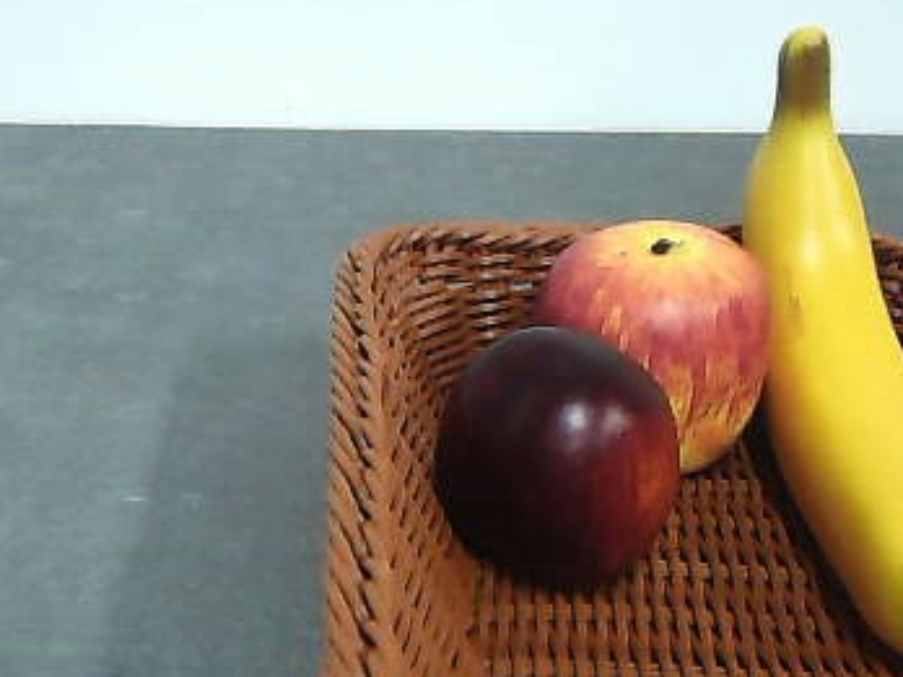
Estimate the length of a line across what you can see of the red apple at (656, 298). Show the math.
Real size ≈ 6.9 cm
Edge pixels: (594, 232), (753, 402)
Size in pixels = √((753 - 594)² + (402 - 232)²) = 233 px
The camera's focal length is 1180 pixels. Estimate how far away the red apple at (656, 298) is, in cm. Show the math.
Depth = focal length · real size / size in pixels = 1180 · 6.9 / 233 = 34.9 cm
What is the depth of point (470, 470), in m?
0.307
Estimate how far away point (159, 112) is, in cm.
69.1
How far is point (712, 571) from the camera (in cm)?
32.7
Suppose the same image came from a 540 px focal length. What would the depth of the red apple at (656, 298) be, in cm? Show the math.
Depth = focal length · real size / size in pixels = 540 · 6.9 / 233 = 16.0 cm
